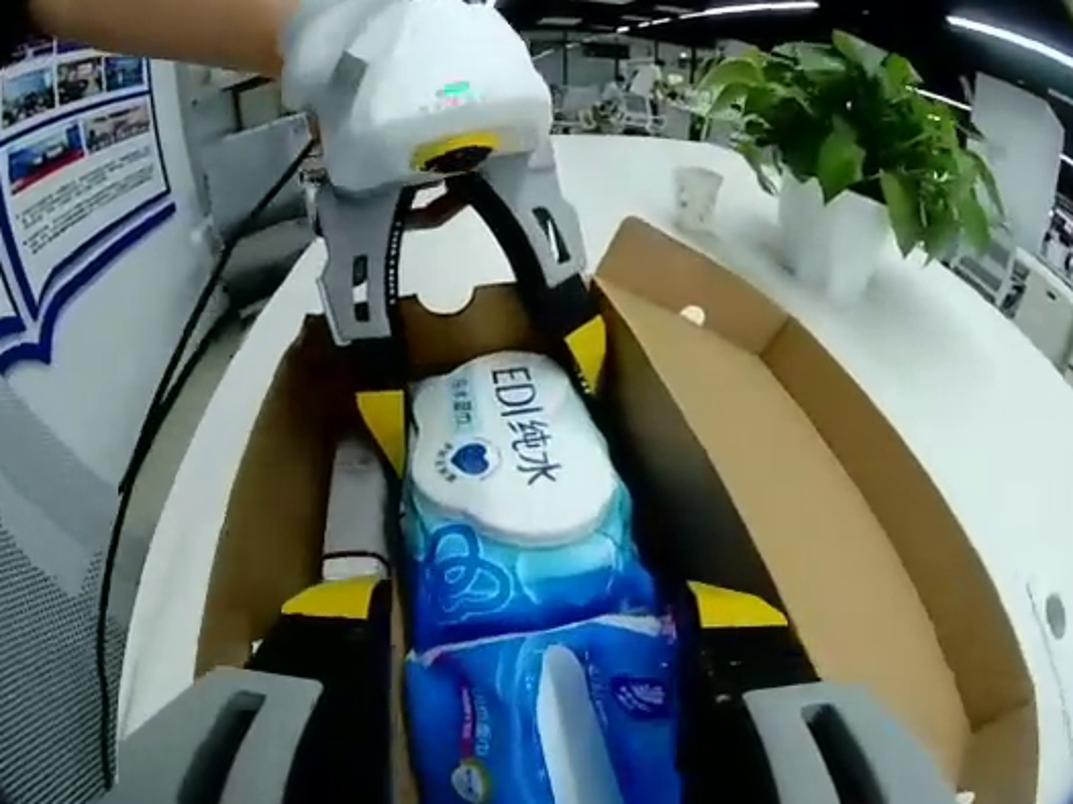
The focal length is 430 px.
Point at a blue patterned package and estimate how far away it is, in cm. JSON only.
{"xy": [517, 505], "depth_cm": 14.2}
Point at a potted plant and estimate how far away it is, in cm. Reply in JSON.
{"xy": [865, 162], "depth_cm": 27.4}
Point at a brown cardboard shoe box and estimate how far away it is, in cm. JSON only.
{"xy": [784, 492], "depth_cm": 13.5}
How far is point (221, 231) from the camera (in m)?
1.518
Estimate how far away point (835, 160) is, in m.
0.263
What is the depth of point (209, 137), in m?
1.488
